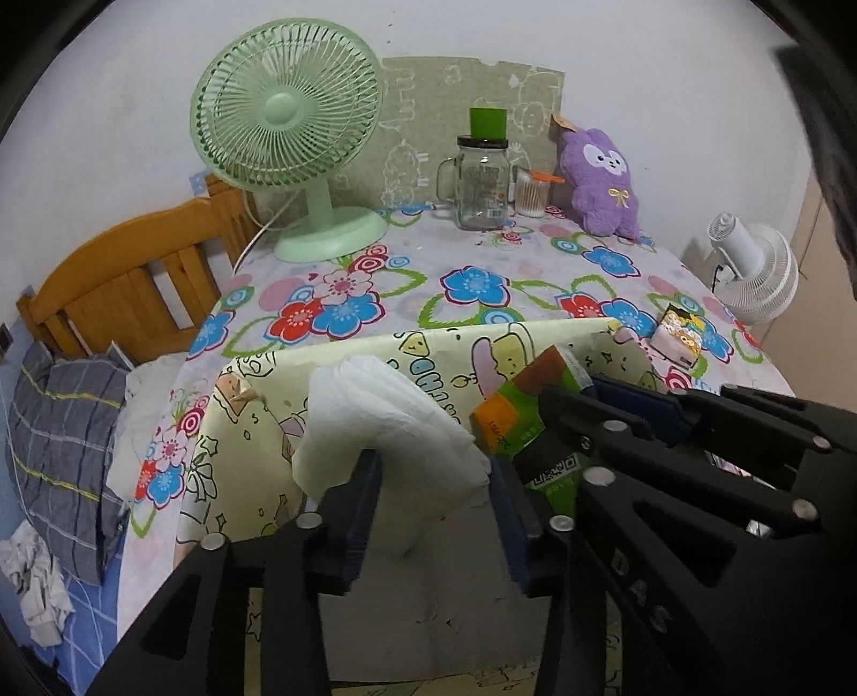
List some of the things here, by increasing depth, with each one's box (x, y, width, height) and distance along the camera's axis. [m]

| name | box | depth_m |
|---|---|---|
| glass mason jar | [437, 136, 73, 95] | 0.382 |
| purple plush toy | [560, 129, 80, 112] | 0.424 |
| cotton swab container | [515, 169, 49, 49] | 0.461 |

